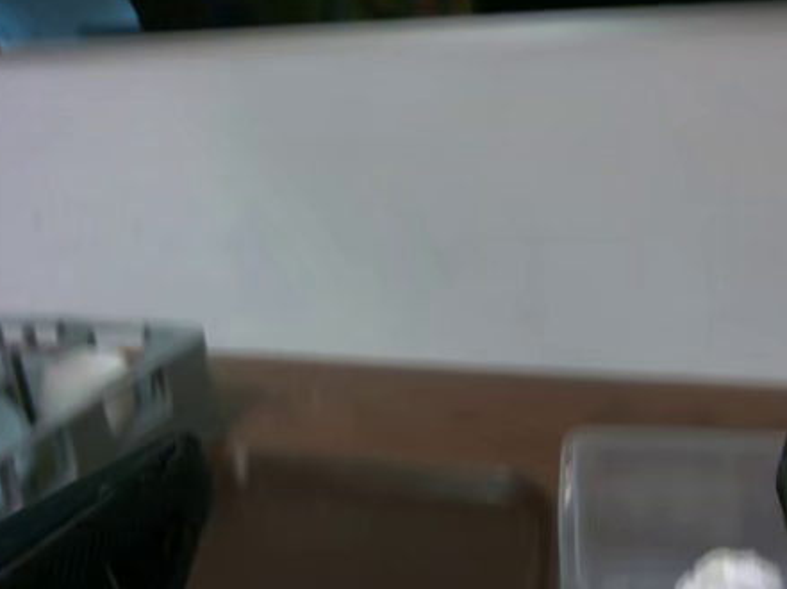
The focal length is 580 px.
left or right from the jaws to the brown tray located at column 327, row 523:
left
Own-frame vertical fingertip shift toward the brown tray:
down
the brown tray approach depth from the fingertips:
9.0 inches
